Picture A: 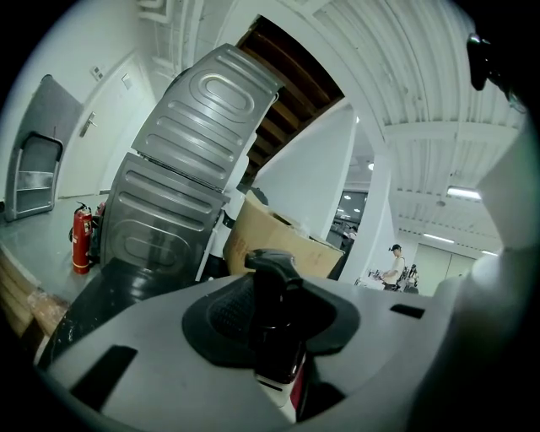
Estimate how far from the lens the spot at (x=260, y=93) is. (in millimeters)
~571 mm

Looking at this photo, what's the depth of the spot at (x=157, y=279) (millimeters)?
~467 mm

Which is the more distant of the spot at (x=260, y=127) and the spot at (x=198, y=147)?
The spot at (x=260, y=127)

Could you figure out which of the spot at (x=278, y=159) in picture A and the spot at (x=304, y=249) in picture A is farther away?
The spot at (x=278, y=159) in picture A

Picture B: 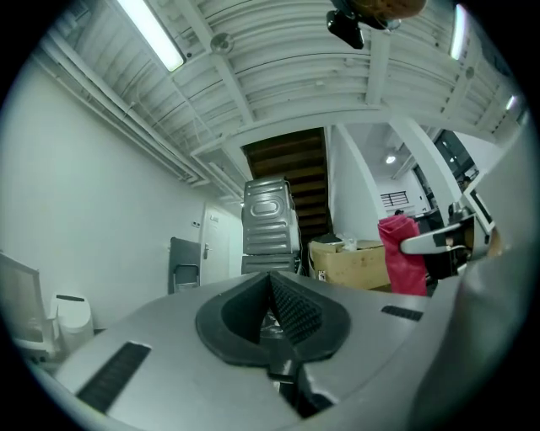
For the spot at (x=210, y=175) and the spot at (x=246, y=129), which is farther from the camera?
The spot at (x=210, y=175)

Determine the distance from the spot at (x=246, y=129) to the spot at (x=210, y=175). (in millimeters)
~1267 mm

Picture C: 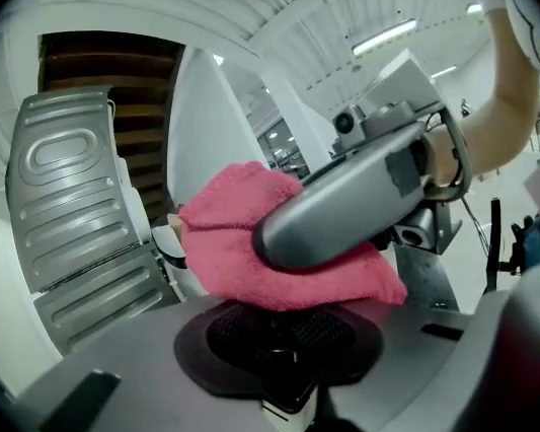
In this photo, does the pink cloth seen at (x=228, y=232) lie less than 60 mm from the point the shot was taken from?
No

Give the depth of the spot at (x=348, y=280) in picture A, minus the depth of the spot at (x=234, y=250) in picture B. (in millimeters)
-2187 mm

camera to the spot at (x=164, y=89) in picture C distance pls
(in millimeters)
~1022 mm

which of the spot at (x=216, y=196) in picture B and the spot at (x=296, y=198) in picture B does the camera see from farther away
The spot at (x=216, y=196) in picture B

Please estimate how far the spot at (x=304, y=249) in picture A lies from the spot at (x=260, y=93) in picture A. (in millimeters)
~874 mm

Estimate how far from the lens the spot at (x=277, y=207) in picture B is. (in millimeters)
~1252 mm

